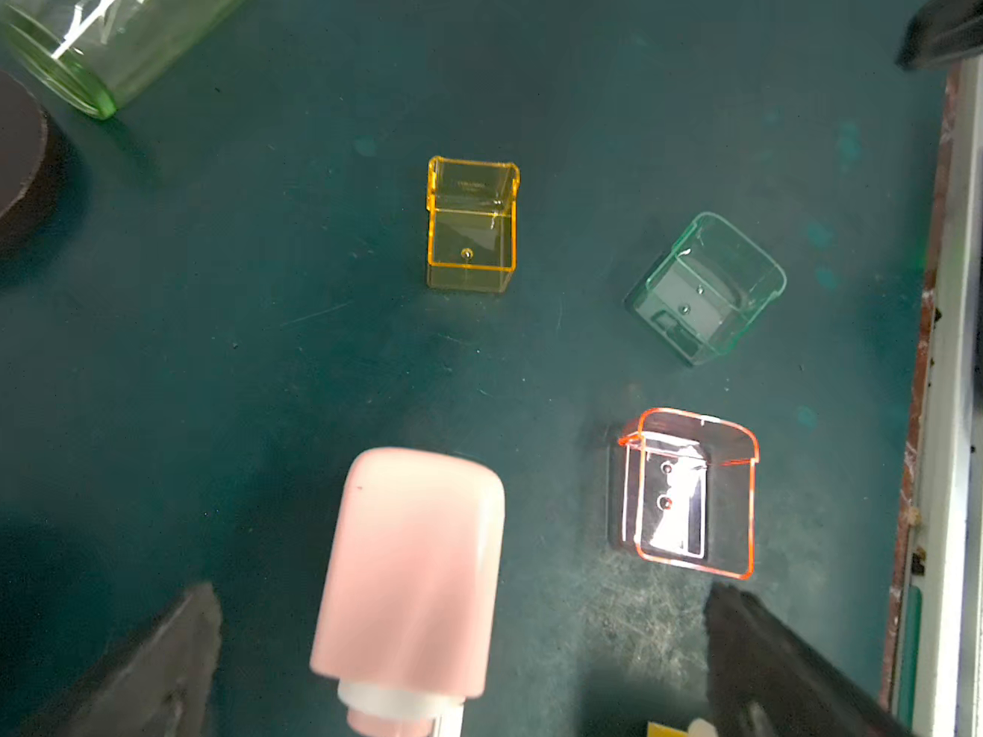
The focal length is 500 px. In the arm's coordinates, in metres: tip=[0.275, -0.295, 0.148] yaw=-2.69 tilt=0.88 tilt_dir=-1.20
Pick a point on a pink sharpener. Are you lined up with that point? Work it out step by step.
Pink sharpener: at (416, 568)
Going straight down, the gripper lands at: (447, 597)
Gap right in the image ≈ -0.009 m
Gap up in the image ≈ 0.008 m
Image right, in the arm's axes = (cos(yaw), sin(yaw)) = (cos(-2.69), sin(-2.69)) = (-0.900, -0.436)
Image up, in the arm's axes = (-sin(yaw), cos(yaw)) = (0.436, -0.900)
Move = gap right × image right + gap up × image up = -0.009 × (-0.900, -0.436) + 0.008 × (0.436, -0.900) = (0.012, -0.003) m
Goal = tip + move = (0.275, -0.295) + (0.012, -0.003) = (0.287, -0.298) m
Length of the move = √(0.012² + (-0.003)²) = 0.012 m
Lined up (within 0.02 m)? 0.012 < 0.02, so yes
